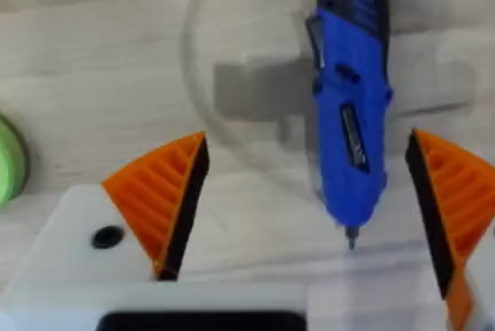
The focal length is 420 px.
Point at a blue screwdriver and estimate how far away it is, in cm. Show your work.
Position in the image: (348, 25)
Endpoints: (312, 88), (389, 85)
Apparent size = √((389 - 312)² + (88 - 85)²) = 77 px
Physical size ≈ 5.1 cm
Distance from the camera = focal length · physical size / apparent size = 420 · 5.1 / 77 = 27.8 cm
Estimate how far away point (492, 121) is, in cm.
32.6
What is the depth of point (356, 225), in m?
0.308
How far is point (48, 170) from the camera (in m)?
0.325
